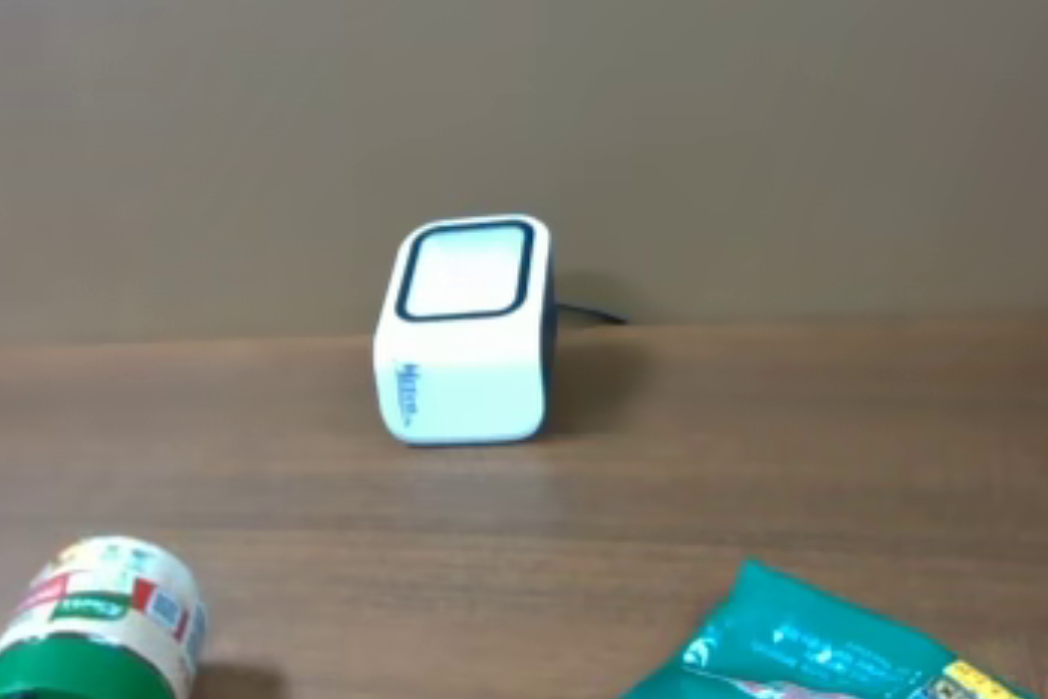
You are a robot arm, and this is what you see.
### If a cord tied at the lens exactly reached the white barcode scanner, would it be too short for the green-lidded jar?
no

### Would the camera flash's light be stronger by the time it reached the green-lidded jar than at the white barcode scanner?
yes

### To narrow the gap between the white barcode scanner and the green-lidded jar by nudging only the green-lidded jar, which side of the green-lidded jar do you touch, left or right, in the camera's view?
left

### If the green-lidded jar were nudged slightly leftward in the image, would it get farther sideways from the white barcode scanner?
yes

